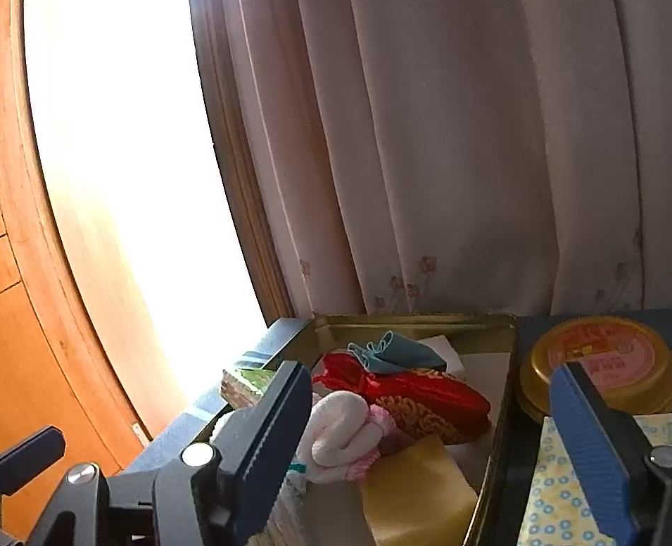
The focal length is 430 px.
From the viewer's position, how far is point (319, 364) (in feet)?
1.360

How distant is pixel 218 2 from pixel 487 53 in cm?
36.2

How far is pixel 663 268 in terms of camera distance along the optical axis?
323 mm

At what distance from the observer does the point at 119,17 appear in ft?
2.594

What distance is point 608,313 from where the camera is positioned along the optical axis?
14.12 inches

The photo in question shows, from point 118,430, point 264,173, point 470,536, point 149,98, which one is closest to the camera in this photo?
point 470,536

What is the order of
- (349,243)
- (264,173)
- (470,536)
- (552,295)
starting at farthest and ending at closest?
1. (264,173)
2. (349,243)
3. (552,295)
4. (470,536)

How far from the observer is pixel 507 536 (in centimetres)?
19.9

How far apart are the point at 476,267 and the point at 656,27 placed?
282 mm

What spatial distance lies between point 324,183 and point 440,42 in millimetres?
182

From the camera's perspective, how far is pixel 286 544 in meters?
0.174

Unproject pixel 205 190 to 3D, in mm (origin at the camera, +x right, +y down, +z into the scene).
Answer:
(-297, -177, 930)

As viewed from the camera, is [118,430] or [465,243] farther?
[118,430]

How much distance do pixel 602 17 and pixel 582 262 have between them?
22.1 centimetres

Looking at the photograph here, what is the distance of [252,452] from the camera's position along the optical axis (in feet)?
0.269

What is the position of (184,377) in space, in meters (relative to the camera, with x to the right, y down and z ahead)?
(-0.522, 0.346, 1.375)

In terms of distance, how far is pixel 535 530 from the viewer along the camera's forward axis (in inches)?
5.85

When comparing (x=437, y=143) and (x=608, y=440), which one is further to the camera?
(x=437, y=143)

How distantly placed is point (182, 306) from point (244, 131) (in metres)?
0.793

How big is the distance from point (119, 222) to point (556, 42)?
4.013 ft

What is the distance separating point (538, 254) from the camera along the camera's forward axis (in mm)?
380

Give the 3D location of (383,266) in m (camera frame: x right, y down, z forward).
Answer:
(0.049, -0.007, 0.450)

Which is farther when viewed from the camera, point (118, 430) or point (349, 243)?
point (118, 430)
